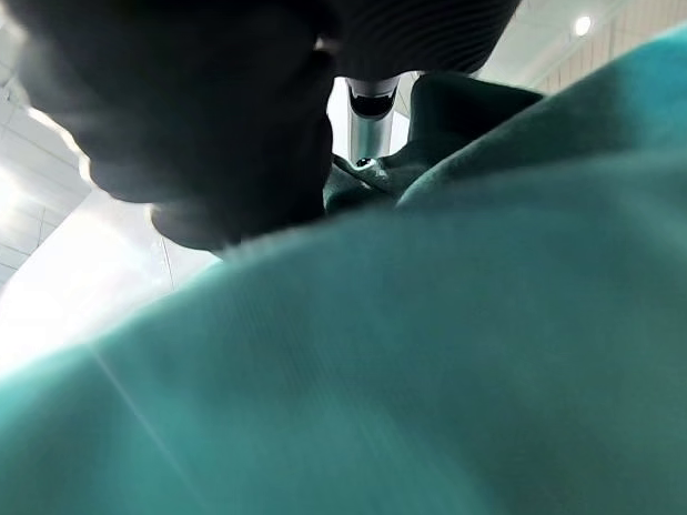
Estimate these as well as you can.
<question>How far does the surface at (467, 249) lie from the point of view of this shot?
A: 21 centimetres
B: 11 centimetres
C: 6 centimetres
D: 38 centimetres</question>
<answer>C</answer>
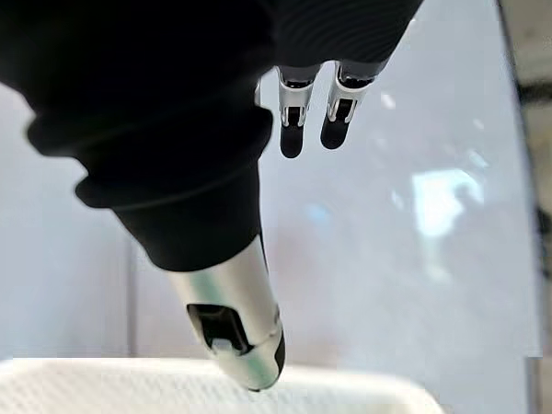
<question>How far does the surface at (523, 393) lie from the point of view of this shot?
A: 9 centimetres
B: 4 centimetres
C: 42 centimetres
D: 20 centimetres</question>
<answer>C</answer>
